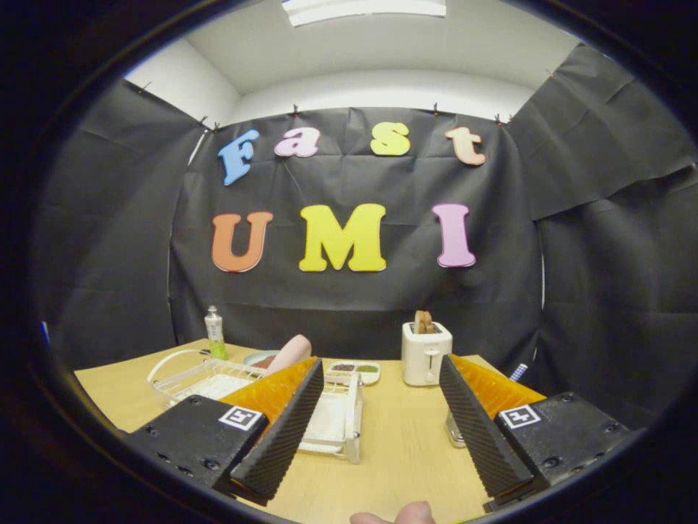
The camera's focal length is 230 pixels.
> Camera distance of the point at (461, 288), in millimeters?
873 mm.
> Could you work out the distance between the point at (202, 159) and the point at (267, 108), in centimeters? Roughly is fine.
54 cm.
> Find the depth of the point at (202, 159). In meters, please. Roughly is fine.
0.96 m.
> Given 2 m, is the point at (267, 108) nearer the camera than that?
Yes.
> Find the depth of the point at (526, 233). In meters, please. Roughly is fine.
0.82 m.
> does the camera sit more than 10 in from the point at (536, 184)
Yes.
